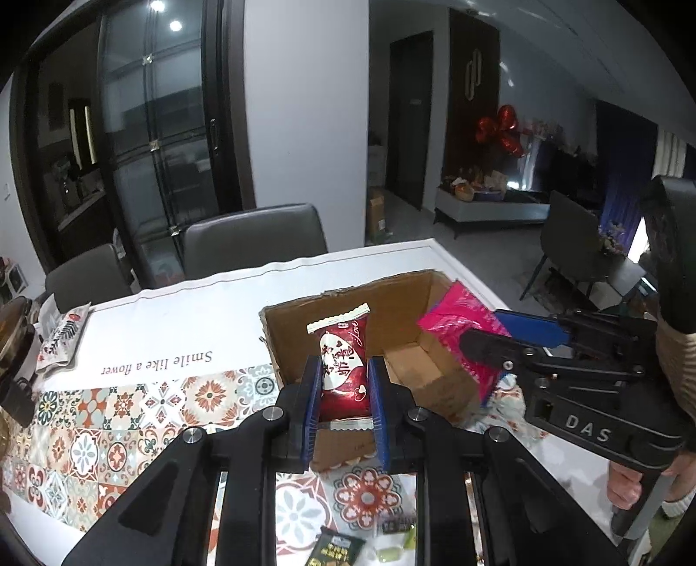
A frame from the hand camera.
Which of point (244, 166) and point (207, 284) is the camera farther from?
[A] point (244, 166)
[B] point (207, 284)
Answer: [A] point (244, 166)
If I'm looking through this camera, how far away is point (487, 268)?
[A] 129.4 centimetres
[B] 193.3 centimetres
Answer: [B] 193.3 centimetres
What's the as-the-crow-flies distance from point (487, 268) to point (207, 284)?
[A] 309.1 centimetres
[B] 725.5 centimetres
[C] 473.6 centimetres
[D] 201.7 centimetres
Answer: [D] 201.7 centimetres
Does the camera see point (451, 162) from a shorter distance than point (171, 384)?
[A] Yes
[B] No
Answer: [B] No
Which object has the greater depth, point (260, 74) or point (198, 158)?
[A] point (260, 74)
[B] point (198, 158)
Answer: [B] point (198, 158)
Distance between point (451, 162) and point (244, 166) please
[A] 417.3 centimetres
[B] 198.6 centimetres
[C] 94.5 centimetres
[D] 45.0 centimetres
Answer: [B] 198.6 centimetres
